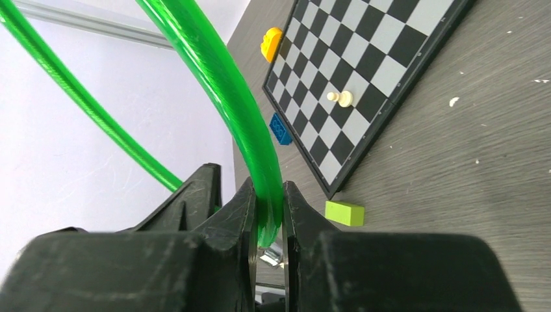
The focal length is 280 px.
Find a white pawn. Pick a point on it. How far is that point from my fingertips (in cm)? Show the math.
Where the fingertips would meet: at (271, 188), depth ≈ 14.9 cm
White pawn: at (343, 97), depth ≈ 36.3 cm
Forward = object depth − fingertip depth = 36.3 − 14.9 = 21.4 cm
Right of the fingertips ≈ 8.9 cm
Down from the fingertips ≈ -9.3 cm
Straight-line distance = √(forward² + right² + down²) = √(21.4² + 8.9² + (-9.3)²) = 25.0 cm
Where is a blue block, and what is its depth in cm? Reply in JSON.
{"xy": [278, 128], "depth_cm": 53.2}
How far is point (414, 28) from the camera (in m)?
0.290
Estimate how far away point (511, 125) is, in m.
0.231
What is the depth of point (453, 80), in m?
0.273
